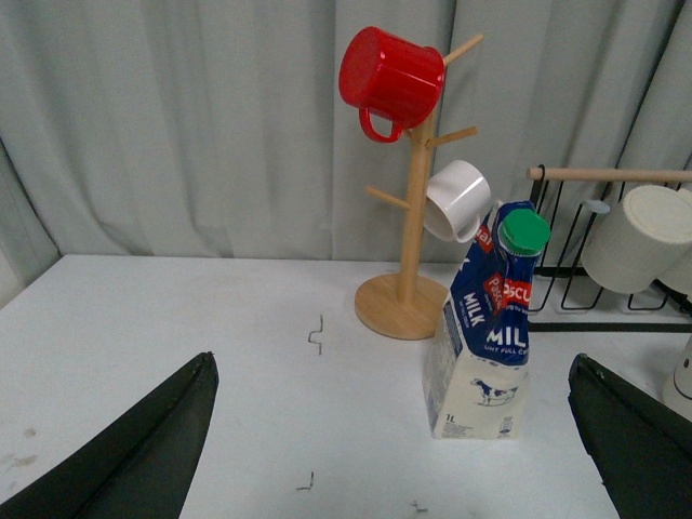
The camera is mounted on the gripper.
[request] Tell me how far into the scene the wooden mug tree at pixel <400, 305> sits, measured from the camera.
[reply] about 52.4 centimeters
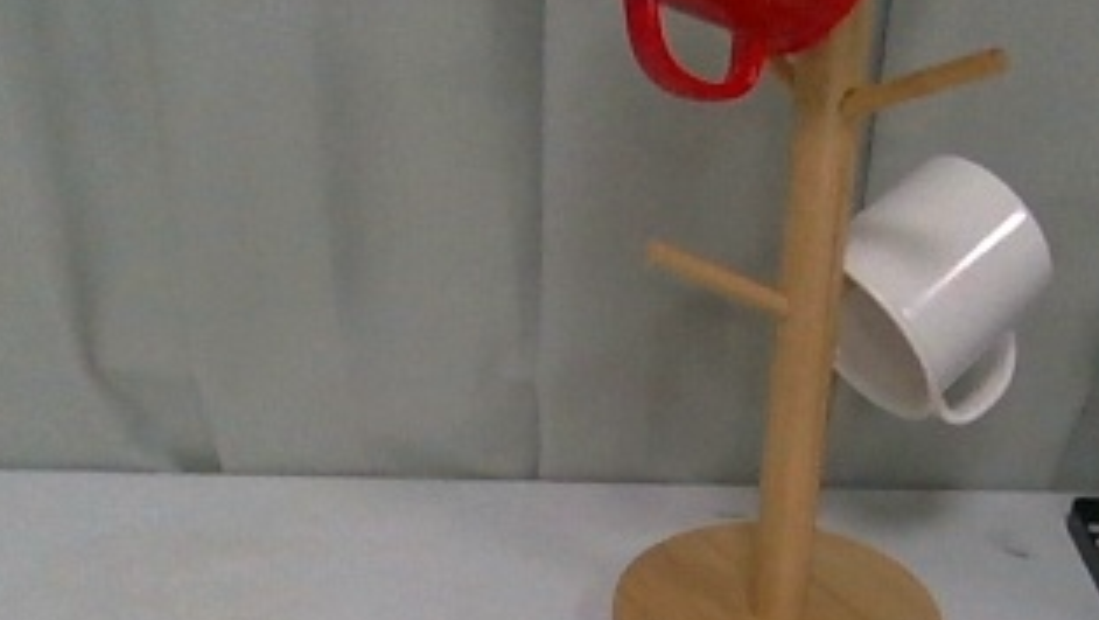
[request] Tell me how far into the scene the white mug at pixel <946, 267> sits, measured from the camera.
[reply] about 46.4 centimeters
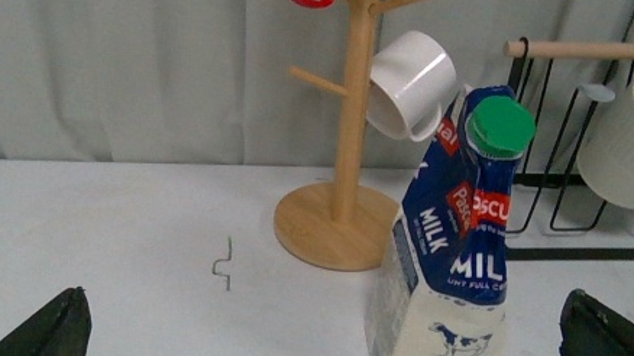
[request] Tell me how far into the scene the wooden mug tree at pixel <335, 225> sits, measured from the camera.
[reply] about 52.5 centimeters
